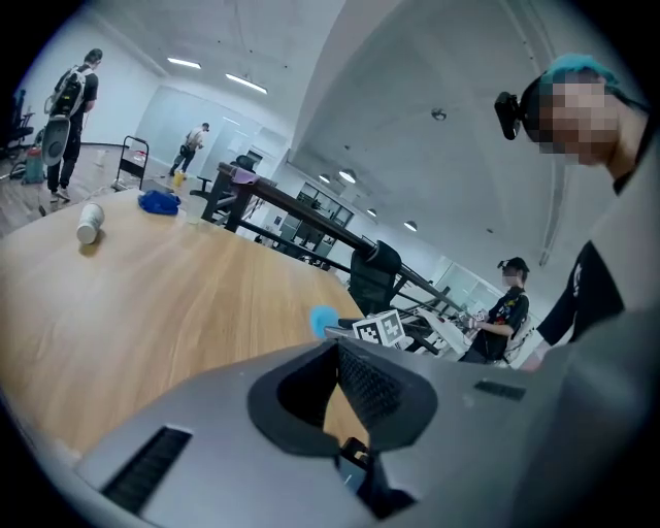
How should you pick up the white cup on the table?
Grip it gently around its sides so that it doesn't get crushed or roll away.
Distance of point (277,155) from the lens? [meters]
~4.252 m.
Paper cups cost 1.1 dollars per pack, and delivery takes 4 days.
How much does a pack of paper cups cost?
A pack of paper cups costs 1.1 dollars.
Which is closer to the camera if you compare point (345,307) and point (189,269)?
Point (189,269).
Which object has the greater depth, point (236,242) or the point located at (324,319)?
Point (236,242).
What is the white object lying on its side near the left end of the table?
A white cup
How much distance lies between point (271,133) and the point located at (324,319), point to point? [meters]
~5.709 m.
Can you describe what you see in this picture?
A gripper is held over a light wooden table in a bright, open office-like room, with a few people standing or sitting around it.
